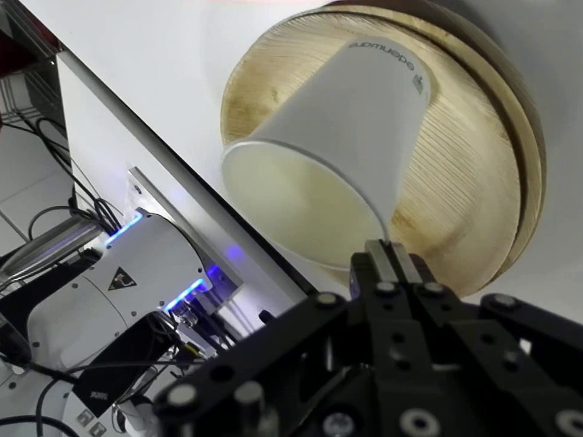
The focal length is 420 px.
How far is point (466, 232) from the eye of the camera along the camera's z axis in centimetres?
30.6

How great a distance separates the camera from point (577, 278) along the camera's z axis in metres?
0.30

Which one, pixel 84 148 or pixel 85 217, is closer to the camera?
pixel 84 148

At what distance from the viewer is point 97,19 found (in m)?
0.50

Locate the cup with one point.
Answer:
(345, 116)

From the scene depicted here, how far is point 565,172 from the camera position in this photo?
0.26 m

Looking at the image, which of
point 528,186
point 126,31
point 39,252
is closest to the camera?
point 528,186

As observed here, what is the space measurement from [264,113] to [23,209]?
2.96 meters

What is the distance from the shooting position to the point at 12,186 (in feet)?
8.97

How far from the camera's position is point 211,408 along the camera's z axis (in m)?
0.08

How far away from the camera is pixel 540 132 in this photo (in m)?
0.23

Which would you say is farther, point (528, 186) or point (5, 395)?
point (5, 395)

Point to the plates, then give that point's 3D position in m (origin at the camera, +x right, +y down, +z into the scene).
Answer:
[467,182], at (0.123, -0.025, 0.285)

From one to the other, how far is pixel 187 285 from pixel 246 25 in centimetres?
44.4

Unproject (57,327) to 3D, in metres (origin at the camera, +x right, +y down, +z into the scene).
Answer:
(-0.321, 0.150, 0.584)

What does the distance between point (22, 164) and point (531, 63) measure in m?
3.17

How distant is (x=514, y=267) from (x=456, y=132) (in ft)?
0.44

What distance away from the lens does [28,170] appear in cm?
277.7

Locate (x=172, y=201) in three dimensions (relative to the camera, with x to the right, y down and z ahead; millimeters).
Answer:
(-184, -27, 651)
